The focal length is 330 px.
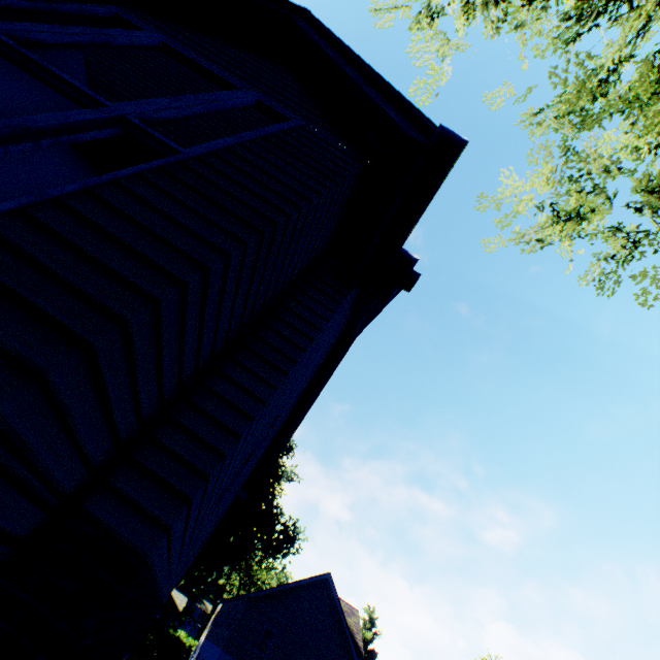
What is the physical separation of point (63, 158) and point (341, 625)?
34890 mm

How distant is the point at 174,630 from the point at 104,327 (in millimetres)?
96804

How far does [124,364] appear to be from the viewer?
1523 millimetres

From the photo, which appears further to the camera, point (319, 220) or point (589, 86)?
point (589, 86)

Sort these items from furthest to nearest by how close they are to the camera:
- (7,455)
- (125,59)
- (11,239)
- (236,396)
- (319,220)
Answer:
(125,59) > (319,220) > (236,396) > (11,239) > (7,455)

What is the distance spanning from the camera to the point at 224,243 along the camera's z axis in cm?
188

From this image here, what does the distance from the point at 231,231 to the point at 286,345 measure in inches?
51.6

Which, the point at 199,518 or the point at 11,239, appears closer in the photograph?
the point at 11,239

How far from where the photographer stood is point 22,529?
156cm

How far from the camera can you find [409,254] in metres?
3.65

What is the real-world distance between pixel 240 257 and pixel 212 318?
448 millimetres

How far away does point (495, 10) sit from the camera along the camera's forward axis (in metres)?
8.61

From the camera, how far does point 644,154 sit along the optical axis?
28.3 ft

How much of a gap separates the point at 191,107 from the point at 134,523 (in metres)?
3.11

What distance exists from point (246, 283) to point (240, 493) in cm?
1114

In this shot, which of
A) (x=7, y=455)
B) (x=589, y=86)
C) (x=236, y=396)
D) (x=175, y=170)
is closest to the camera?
(x=7, y=455)

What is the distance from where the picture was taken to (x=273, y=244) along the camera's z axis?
2.34 metres

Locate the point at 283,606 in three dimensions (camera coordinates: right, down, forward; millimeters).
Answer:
(-3728, 21999, 26219)

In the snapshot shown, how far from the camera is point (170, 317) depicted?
5.41 ft

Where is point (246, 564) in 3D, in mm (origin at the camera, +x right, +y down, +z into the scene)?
(-11155, 31526, 44344)

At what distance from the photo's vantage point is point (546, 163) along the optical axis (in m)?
8.78

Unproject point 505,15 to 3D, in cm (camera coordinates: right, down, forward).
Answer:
(456, -815, 856)
